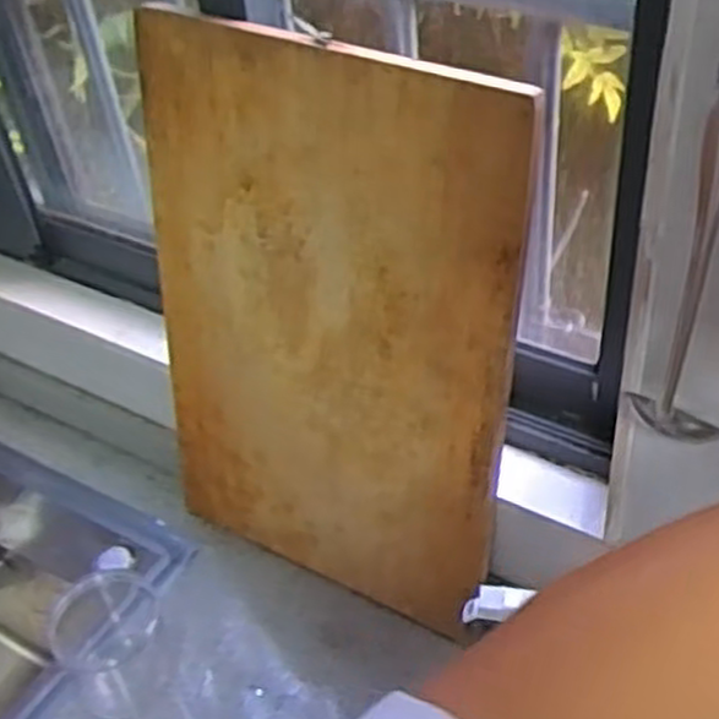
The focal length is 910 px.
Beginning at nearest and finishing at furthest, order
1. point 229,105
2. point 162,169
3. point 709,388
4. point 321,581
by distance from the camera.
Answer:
point 709,388 → point 229,105 → point 162,169 → point 321,581

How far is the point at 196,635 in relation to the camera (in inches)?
33.38

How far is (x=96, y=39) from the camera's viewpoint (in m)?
0.836

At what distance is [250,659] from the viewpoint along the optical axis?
82.0 cm

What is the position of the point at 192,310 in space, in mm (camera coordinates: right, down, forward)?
(-136, -41, 768)

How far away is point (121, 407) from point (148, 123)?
1.204 feet

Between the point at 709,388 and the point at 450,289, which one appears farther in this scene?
the point at 450,289

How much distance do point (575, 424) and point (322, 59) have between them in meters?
0.366

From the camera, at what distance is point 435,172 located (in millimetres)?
581

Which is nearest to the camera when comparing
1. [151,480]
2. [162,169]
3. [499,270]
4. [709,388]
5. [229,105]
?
[709,388]

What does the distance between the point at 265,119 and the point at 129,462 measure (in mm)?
432

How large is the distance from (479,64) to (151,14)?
0.236 metres

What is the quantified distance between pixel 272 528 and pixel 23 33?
49.5cm

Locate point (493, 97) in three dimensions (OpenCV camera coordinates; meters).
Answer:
(0.080, -0.157, 0.537)

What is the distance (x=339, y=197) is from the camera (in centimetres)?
63.2

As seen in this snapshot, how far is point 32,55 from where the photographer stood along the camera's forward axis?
84.0 cm

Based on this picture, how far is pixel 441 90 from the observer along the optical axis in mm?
552

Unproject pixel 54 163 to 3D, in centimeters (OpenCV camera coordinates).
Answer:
(-29.2, -19.0, 90.5)

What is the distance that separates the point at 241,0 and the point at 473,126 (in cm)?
18.9

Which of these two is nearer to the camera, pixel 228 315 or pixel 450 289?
pixel 450 289

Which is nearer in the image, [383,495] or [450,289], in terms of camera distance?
[450,289]

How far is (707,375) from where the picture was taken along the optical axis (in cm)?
52.1

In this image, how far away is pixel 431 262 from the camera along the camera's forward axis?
618 millimetres
